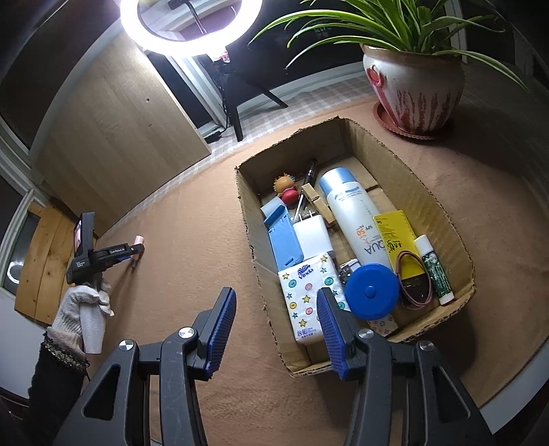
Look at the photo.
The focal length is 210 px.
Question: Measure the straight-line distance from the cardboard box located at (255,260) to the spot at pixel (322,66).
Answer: 576mm.

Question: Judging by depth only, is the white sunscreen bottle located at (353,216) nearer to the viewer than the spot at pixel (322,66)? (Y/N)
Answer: Y.

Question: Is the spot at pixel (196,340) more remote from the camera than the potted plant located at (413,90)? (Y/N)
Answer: N.

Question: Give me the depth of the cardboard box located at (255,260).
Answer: 193mm.

